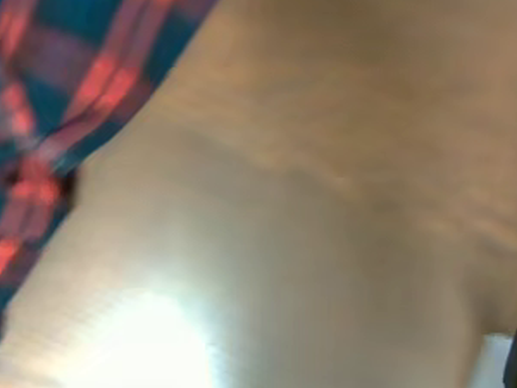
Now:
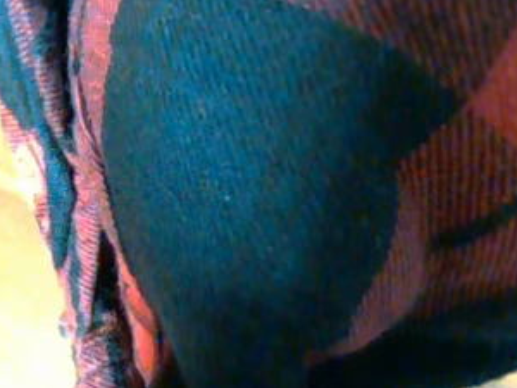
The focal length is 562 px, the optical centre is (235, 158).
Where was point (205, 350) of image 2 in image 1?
moved
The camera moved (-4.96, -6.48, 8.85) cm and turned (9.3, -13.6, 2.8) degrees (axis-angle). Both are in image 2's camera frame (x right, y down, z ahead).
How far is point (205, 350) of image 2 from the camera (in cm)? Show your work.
In image 1: it moved, so can't triangulate
Depth: about 7.6 cm
